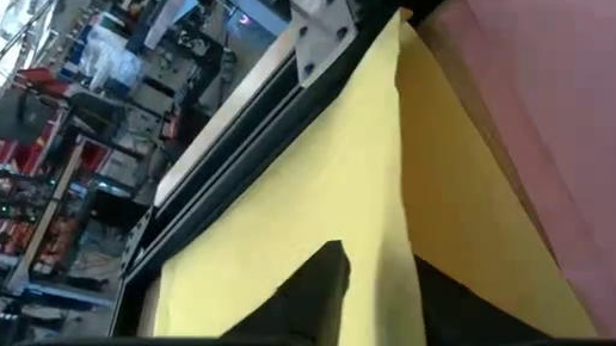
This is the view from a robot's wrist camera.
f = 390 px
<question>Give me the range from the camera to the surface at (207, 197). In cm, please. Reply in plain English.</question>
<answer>The distance from the camera to the surface at (207, 197) is 32.7 cm.</answer>
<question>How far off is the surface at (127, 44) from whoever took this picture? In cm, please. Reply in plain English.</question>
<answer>The distance from the camera to the surface at (127, 44) is 327.2 cm.</answer>
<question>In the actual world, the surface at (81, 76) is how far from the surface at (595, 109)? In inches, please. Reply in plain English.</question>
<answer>The surface at (81, 76) and the surface at (595, 109) are 156.5 in apart.</answer>
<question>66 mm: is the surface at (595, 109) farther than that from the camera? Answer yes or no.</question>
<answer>Yes</answer>
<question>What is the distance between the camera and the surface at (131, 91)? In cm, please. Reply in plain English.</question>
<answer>From the lens, the surface at (131, 91) is about 373.2 cm away.</answer>
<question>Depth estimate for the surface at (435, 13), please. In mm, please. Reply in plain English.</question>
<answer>The surface at (435, 13) has a depth from the camera of 212 mm.</answer>
